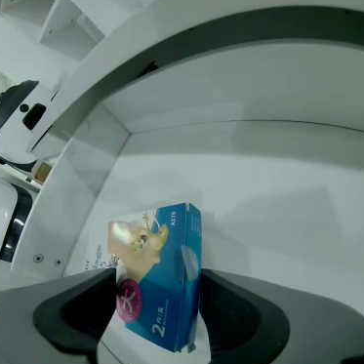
Report the depth difference of the spot at (63, 106) with respect to the small blue box @ (163, 276). Give it in centimetres.
Answer: About 3.1 cm.
Could you check which is nearer to the camera, the spot at (146, 63) or the spot at (285, 205)?
Answer: The spot at (285, 205).
Camera-to-spot at (141, 146) range? Give it in centimetres.
Answer: About 22.6 cm.
Which one is farther, camera-wise: the spot at (152, 182) or the spot at (218, 176)?
Answer: The spot at (152, 182).
Work out how far the spot at (52, 259) is from the camera's viewpoint. Give it in centimetres.
Answer: About 14.7 cm.
